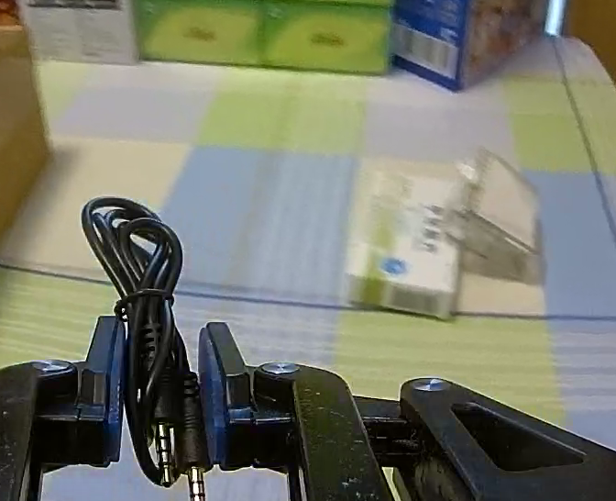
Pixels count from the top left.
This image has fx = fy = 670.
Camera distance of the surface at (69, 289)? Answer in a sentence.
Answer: The camera is 45.2 centimeters from the surface at (69, 289).
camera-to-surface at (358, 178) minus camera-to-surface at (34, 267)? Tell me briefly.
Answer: by 9.6 centimeters
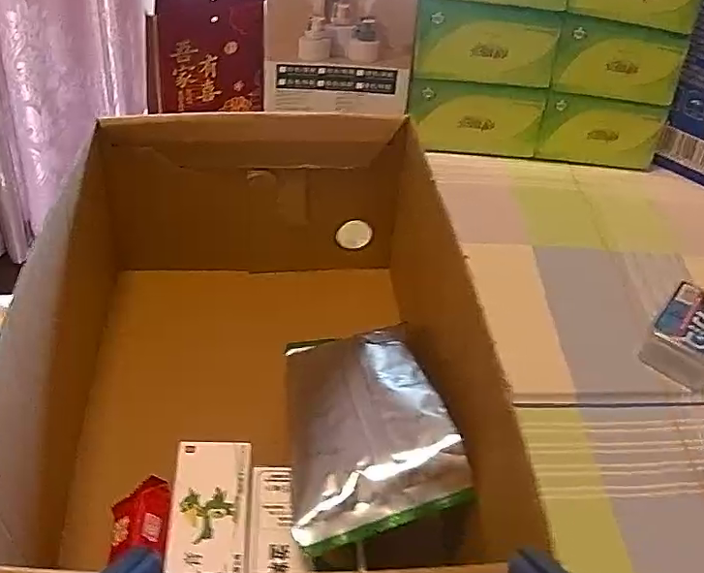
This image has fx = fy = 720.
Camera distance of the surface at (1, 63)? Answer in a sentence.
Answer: The camera is 142.2 centimeters from the surface at (1, 63).
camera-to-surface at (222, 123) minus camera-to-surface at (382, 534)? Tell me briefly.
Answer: by 13.9 centimeters
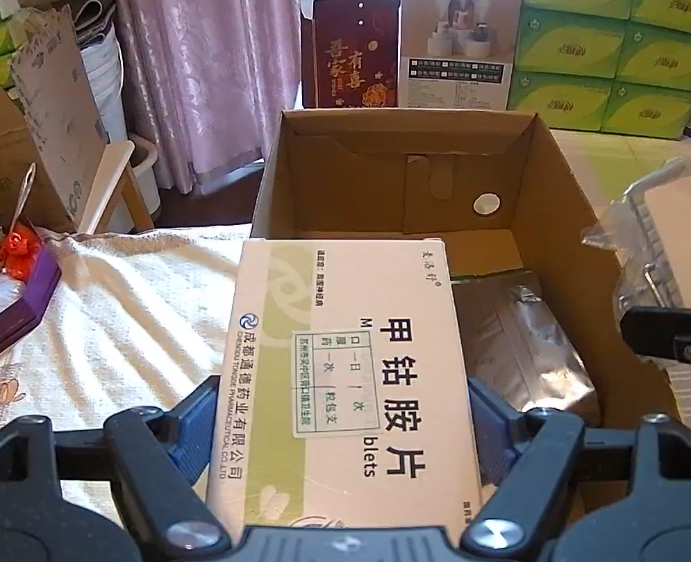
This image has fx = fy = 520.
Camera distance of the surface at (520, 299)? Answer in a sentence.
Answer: The camera is 34.1 centimeters from the surface at (520, 299).
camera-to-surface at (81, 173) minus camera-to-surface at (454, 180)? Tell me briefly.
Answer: by 61.7 centimeters
